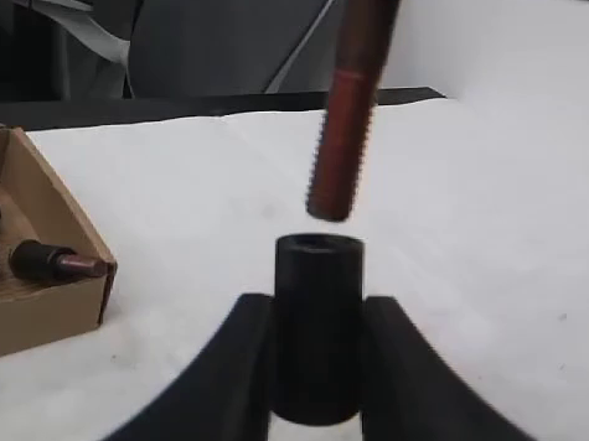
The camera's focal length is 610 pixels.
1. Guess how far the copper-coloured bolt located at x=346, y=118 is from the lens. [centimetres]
10.9 cm
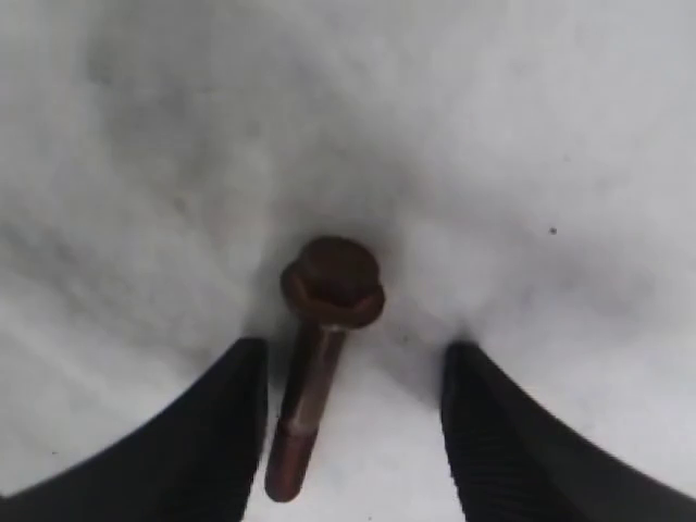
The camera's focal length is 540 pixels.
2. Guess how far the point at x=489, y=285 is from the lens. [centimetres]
11.7 cm
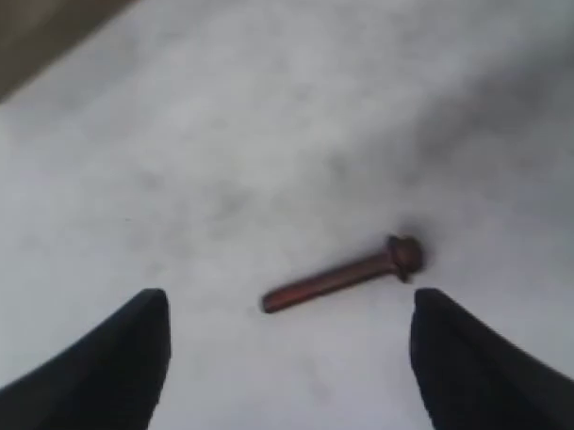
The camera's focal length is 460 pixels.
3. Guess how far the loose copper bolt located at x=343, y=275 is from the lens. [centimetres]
19.7 cm
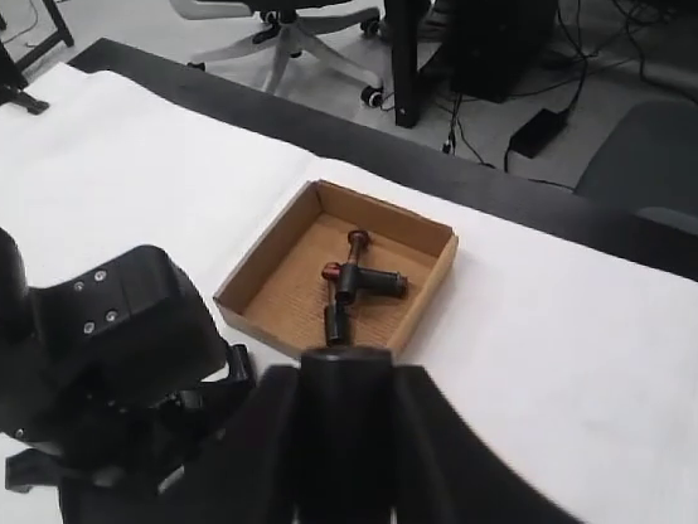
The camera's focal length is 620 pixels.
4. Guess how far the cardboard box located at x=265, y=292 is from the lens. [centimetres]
55.1 cm
